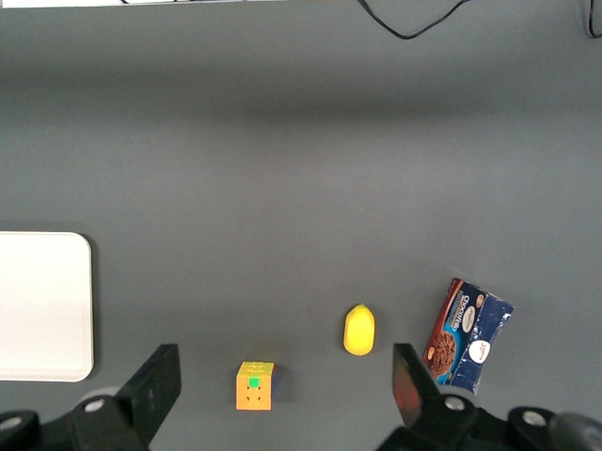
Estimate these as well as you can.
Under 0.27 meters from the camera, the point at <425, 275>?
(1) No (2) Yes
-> 1
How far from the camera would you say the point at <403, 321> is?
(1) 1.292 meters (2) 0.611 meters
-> 2
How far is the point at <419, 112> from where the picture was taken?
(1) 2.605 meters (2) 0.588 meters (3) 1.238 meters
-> 2
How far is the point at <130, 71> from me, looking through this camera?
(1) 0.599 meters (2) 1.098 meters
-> 1
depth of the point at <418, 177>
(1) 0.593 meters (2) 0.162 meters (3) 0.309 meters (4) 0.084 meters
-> 1
